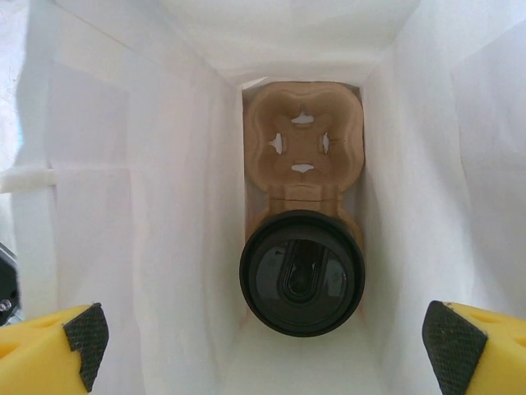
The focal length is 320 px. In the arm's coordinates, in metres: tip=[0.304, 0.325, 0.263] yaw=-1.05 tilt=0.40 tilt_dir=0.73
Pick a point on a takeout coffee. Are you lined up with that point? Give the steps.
Takeout coffee: at (302, 274)
Spot straight below the gripper: (280, 239)
Gap right in the image ~ 0.014 m
Gap up in the image ~ -0.024 m
Image right, in the arm's axes = (cos(yaw), sin(yaw)) = (cos(-1.05), sin(-1.05)) = (0.498, -0.867)
Image up, in the arm's axes = (-sin(yaw), cos(yaw)) = (0.867, 0.498)
Move = gap right * image right + gap up * image up = 0.014 * (0.498, -0.867) + (-0.024) * (0.867, 0.498) = (-0.014, -0.024) m
New position = tip + move = (0.304, 0.325) + (-0.014, -0.024) = (0.290, 0.301) m
Distance to move = sqrt((-0.014)**2 + (-0.024)**2) = 0.028 m
Lined up (within 0.02 m)? 0.028 >= 0.02, so no
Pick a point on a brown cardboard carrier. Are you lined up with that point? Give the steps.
Brown cardboard carrier: at (303, 142)
Spot straight below the gripper: (280, 239)
Gap right in the image ~ 0.019 m
Gap up in the image ~ 0.074 m
Image right, in the arm's axes = (cos(yaw), sin(yaw)) = (cos(-1.05), sin(-1.05)) = (0.498, -0.867)
Image up, in the arm's axes = (-sin(yaw), cos(yaw)) = (0.867, 0.498)
Move = gap right * image right + gap up * image up = 0.019 * (0.498, -0.867) + 0.074 * (0.867, 0.498) = (0.074, 0.020) m
New position = tip + move = (0.304, 0.325) + (0.074, 0.020) = (0.378, 0.345) m
Distance to move = sqrt(0.074**2 + 0.020**2) = 0.077 m
Lined up (within 0.02 m)? 0.077 >= 0.02, so no
